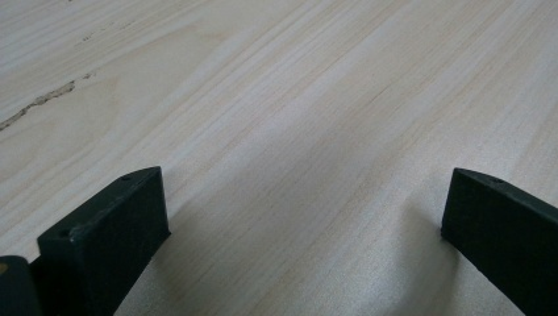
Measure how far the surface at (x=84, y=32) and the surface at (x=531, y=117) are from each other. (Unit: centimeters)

about 20.8 cm

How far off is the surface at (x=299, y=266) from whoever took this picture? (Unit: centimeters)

about 9.3 cm

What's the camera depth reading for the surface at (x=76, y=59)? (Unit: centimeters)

about 13.2 cm

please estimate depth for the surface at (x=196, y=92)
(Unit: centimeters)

about 12.4 cm

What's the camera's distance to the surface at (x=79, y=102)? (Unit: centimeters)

about 12.1 cm

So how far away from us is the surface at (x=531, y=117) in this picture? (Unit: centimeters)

about 11.9 cm

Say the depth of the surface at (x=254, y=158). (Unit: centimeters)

about 11.0 cm

